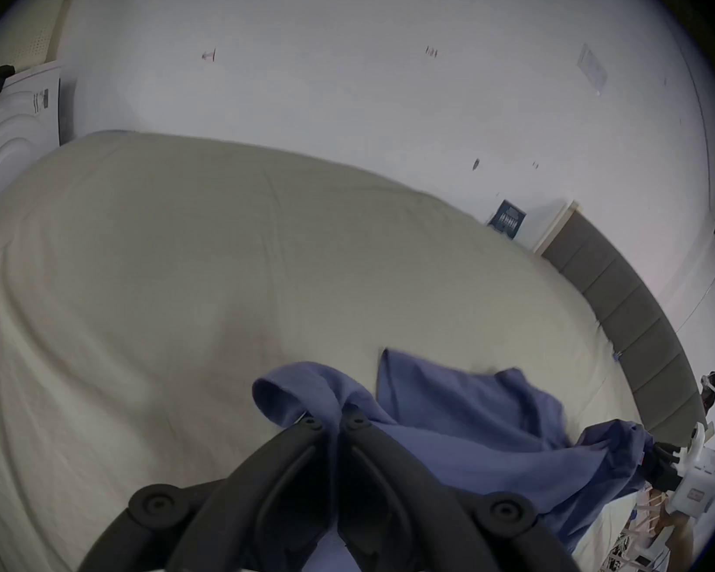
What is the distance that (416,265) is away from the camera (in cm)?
38.9

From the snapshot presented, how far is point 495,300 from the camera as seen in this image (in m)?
0.428

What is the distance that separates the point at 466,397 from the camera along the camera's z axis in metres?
0.211

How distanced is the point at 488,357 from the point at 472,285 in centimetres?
16.3

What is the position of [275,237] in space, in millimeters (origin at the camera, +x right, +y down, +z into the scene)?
(-104, -63, 302)

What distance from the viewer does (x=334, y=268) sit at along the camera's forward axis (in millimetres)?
302

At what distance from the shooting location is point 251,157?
500 millimetres

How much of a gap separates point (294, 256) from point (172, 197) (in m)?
0.223

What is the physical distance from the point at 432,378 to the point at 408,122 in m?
0.814

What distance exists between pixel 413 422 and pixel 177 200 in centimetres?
40.8

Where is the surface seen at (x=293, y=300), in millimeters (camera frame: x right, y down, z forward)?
(-64, 14, 241)

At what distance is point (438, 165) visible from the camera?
82.4cm

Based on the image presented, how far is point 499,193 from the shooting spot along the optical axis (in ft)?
2.979

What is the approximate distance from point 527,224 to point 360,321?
3.871 ft

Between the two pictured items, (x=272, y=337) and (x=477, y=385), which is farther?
(x=477, y=385)

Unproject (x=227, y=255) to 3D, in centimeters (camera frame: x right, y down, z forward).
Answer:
(-14.3, -3.6, 24.8)

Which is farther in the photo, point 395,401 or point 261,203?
point 261,203

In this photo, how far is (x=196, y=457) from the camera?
0.111 m

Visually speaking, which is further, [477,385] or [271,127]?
[271,127]

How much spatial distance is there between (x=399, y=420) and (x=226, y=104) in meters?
0.930

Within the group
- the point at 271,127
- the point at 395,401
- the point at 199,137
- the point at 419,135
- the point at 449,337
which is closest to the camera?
the point at 395,401

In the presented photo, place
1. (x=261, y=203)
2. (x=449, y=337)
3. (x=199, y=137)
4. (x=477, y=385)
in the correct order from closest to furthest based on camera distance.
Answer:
1. (x=477, y=385)
2. (x=449, y=337)
3. (x=261, y=203)
4. (x=199, y=137)

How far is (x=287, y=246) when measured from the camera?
299mm
